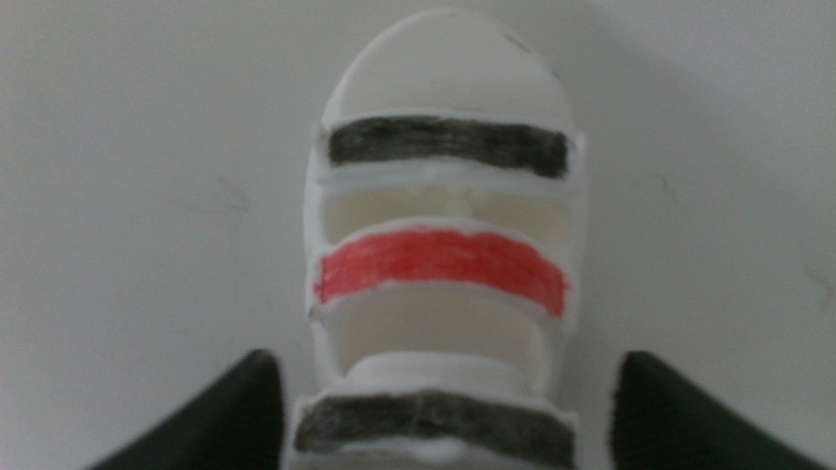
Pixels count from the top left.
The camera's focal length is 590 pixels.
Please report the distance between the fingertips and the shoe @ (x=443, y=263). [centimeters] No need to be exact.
Around 4 centimeters
